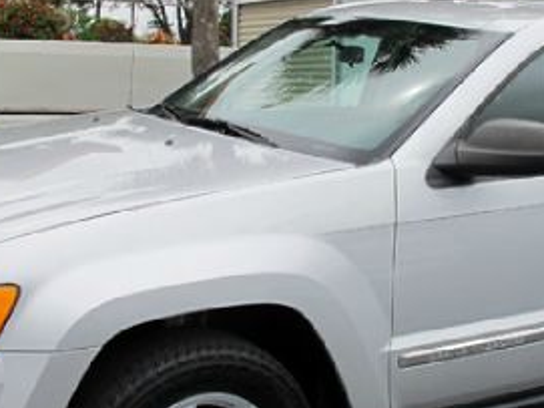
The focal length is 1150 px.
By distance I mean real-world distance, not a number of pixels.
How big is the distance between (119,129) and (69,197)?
102 centimetres

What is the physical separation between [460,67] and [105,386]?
1.62 m

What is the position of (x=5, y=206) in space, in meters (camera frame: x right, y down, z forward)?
(-0.73, 0.01, 3.22)

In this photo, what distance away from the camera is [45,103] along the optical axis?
11.6 metres

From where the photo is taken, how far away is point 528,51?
392 centimetres

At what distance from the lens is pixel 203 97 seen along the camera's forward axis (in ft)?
15.1

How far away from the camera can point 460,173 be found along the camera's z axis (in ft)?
11.8

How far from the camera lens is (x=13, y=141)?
4100 mm

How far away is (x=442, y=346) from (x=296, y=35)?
1665mm

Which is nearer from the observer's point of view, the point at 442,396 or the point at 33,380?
the point at 33,380

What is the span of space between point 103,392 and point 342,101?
141 cm

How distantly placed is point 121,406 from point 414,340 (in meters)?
0.98

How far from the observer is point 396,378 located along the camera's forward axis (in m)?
3.55

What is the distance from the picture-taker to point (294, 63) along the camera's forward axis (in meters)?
4.50

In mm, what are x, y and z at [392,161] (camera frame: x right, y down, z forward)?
(372, -130, 3541)

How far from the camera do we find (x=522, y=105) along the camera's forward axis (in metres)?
3.91

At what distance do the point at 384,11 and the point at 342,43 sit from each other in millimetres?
282

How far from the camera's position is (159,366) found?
10.3 feet

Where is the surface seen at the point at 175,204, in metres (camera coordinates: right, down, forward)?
(-0.26, 0.00, 3.20)
